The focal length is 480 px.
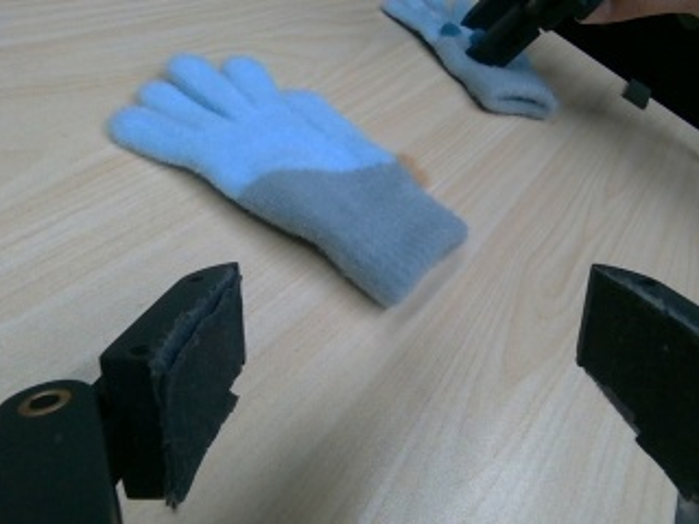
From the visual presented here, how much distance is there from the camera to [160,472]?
68 mm

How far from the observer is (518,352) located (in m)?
0.173

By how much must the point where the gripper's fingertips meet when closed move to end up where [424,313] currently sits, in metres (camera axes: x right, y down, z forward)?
(0.012, 0.011, 0.058)

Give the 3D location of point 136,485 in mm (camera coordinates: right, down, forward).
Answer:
(-30, 32, 69)

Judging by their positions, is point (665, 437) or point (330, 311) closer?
point (665, 437)

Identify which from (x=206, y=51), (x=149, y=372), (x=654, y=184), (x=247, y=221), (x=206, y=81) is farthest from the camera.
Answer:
(x=654, y=184)

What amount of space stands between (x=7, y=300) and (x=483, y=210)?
0.596ft

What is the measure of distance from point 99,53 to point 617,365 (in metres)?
0.217

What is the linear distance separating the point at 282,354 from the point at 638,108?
37.1 centimetres

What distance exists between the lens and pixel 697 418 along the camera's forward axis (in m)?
0.065

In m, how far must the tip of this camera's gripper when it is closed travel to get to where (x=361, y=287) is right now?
0.048

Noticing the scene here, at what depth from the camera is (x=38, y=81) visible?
178 millimetres

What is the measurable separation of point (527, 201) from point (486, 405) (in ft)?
0.396

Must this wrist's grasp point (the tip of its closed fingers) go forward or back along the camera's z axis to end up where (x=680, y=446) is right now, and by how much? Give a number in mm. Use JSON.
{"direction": "back", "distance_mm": 44}

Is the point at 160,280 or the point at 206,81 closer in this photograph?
the point at 160,280

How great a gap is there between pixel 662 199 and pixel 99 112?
31.1 centimetres

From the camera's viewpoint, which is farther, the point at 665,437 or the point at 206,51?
the point at 206,51

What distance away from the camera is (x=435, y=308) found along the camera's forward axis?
17.4 cm

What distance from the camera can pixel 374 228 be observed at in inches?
6.52

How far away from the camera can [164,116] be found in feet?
0.593

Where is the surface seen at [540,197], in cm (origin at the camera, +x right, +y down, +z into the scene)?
(10.0, -3.4, 24.3)

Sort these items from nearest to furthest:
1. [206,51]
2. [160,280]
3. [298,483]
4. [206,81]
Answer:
[298,483], [160,280], [206,81], [206,51]

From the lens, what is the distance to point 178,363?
0.228 ft

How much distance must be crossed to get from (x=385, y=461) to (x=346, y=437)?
0.51 inches

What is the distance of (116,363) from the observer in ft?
0.211

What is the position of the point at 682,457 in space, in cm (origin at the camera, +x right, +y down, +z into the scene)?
(5.0, 2.9, 6.8)

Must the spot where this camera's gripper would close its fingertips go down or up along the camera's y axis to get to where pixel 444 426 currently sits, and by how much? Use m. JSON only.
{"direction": "down", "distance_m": 0.044}
